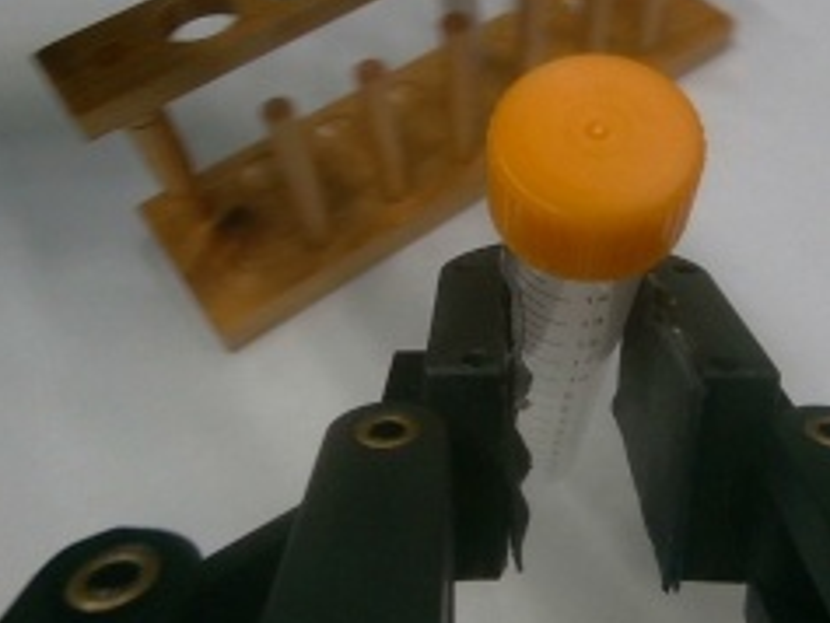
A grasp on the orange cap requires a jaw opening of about 1.6 cm.
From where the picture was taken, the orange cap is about 5.9 cm away.
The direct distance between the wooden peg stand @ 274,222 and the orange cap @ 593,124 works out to 22.1 cm.
